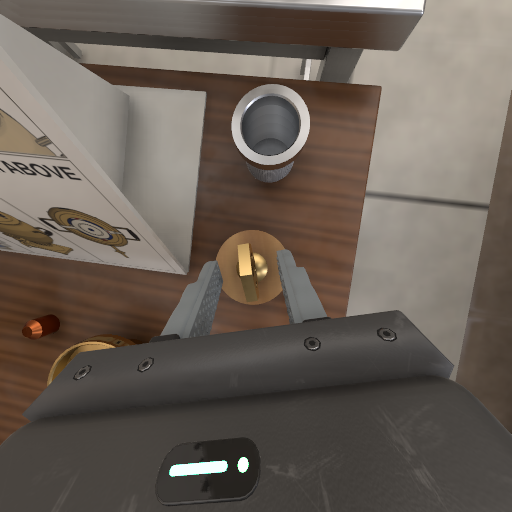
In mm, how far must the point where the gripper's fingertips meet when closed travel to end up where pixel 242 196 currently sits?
91

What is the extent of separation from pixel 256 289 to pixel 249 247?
0.103ft

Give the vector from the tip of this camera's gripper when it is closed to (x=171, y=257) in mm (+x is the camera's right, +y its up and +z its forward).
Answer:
(-69, 7, 20)

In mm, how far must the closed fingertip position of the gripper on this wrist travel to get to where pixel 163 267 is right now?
100

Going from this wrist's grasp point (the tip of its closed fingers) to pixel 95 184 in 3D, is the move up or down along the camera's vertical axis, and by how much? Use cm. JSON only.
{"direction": "up", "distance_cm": 4.5}

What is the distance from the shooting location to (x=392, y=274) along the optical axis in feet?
2.868

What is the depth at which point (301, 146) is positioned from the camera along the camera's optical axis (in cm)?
14.3

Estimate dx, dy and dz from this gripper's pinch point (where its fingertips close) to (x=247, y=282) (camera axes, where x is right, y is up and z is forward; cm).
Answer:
(0.0, -1.0, -2.1)

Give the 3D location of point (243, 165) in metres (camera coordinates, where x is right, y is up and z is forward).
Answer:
(-0.013, 0.096, 0.205)

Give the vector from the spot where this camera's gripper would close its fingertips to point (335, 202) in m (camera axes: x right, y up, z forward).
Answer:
(0.088, 0.064, 0.049)

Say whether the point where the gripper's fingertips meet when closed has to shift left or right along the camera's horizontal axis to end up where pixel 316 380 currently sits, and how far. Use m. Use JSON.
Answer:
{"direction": "right", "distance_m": 0.020}

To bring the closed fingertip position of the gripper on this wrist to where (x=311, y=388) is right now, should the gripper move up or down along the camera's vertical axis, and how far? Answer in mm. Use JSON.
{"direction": "down", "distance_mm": 24}

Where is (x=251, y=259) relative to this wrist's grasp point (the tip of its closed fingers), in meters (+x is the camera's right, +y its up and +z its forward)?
(0.002, 0.006, -0.012)

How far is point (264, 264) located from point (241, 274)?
45 mm

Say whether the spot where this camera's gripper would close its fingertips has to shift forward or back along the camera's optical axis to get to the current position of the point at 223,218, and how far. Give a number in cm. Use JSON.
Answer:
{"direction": "forward", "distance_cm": 5.7}

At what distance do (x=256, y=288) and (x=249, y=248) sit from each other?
1.20 inches

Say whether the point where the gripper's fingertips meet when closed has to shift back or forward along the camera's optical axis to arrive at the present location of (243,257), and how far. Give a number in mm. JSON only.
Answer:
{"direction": "back", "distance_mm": 18}

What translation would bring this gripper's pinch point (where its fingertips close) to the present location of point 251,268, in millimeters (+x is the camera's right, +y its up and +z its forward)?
(3, 0, -21)

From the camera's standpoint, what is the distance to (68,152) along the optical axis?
3.30 inches

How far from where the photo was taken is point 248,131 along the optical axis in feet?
0.555
